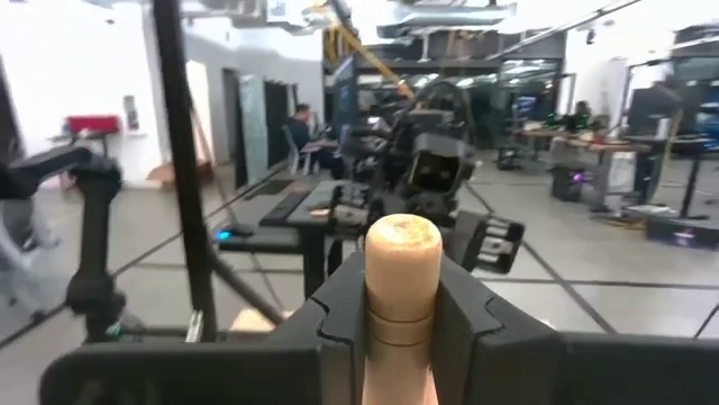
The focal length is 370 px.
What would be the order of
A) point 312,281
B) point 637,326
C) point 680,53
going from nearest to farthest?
point 312,281 → point 637,326 → point 680,53

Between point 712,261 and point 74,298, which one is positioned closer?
point 74,298

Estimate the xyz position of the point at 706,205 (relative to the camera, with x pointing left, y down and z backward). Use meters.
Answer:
(-4.322, 0.003, -4.446)

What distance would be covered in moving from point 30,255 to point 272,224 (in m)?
2.122

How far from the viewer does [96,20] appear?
16.101 ft

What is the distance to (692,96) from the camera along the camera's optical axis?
4037mm

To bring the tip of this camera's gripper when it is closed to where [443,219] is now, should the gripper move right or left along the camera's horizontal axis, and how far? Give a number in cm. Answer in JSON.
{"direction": "right", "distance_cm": 7.3}

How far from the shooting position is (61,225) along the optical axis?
4.044 m

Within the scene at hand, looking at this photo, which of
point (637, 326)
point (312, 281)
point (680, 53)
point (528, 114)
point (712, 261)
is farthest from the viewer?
point (528, 114)

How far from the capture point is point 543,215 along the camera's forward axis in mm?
4544

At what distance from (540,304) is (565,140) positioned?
3692mm

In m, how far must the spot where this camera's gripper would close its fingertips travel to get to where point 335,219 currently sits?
0.251

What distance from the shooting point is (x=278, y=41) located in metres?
5.733

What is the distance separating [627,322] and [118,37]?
6565 mm

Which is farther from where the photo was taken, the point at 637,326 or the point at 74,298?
the point at 637,326

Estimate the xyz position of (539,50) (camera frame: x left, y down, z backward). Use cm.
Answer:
(-293.9, -247.8, -577.2)

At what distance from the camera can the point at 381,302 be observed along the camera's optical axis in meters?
0.081

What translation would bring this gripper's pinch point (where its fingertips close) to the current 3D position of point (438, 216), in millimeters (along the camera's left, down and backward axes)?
(-69, -7, -241)

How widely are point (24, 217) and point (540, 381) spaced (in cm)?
328.5

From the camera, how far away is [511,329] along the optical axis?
62 millimetres

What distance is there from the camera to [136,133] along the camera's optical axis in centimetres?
541.1

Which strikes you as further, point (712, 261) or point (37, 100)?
point (37, 100)

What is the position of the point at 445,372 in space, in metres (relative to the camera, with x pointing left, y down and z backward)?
(-0.019, 0.036, -0.078)

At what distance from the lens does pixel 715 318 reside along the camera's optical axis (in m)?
2.418

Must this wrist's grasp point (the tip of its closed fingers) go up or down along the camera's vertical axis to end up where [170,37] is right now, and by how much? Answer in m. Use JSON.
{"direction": "up", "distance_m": 0.292}

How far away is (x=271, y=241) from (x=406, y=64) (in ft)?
17.933

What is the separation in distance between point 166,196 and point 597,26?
685.5cm
